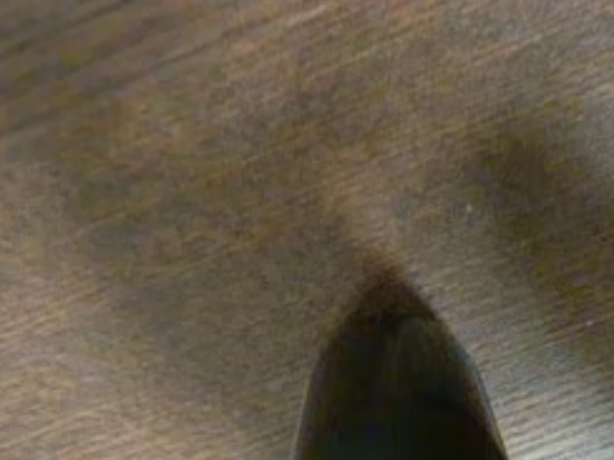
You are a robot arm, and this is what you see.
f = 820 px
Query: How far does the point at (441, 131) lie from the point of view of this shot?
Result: 15.3 cm, roughly.
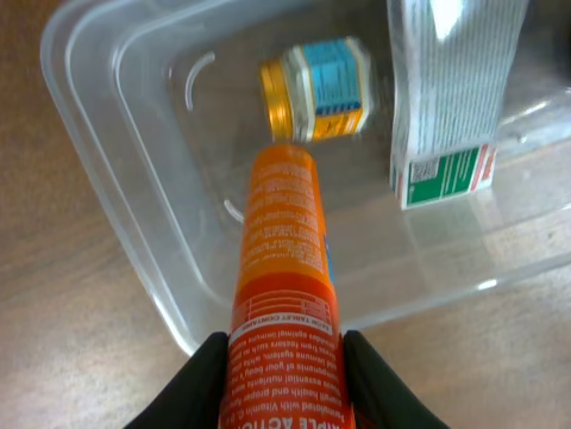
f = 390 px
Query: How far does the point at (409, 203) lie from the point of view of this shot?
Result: 20.7 cm, roughly.
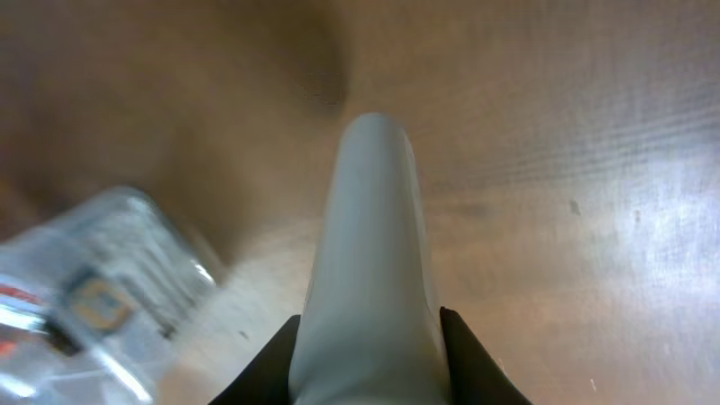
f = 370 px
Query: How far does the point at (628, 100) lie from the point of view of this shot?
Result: 16.4 cm, roughly.
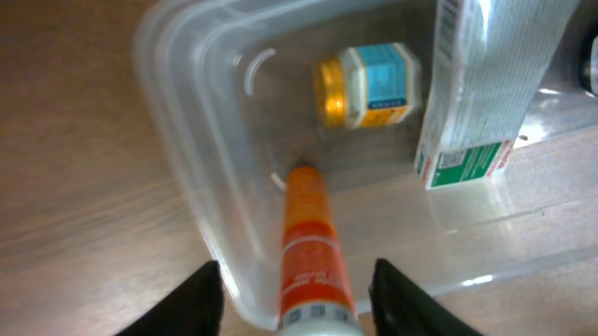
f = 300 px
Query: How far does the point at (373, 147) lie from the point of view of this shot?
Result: 21.0 cm, roughly.
